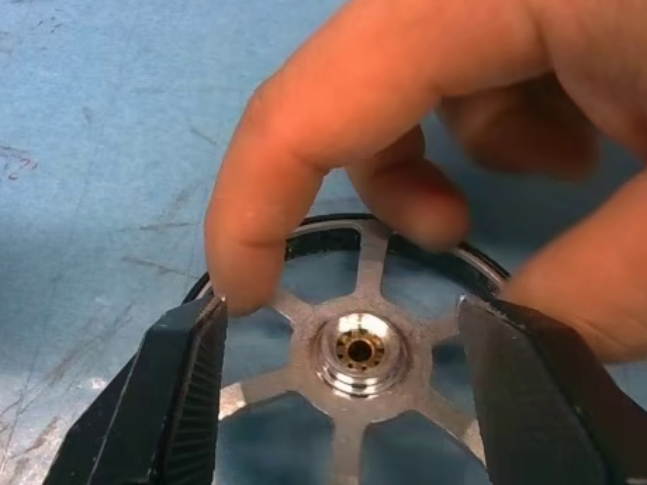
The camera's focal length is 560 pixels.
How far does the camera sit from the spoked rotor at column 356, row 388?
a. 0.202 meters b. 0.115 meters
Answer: b
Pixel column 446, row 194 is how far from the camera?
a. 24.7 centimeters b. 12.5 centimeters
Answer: b
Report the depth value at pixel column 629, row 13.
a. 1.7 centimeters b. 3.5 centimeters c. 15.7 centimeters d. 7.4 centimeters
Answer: d
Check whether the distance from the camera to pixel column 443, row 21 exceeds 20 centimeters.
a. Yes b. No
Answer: b
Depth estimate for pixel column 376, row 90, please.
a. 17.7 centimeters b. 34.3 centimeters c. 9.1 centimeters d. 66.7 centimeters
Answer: c
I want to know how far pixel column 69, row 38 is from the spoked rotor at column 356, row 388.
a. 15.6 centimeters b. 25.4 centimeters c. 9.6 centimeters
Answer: a
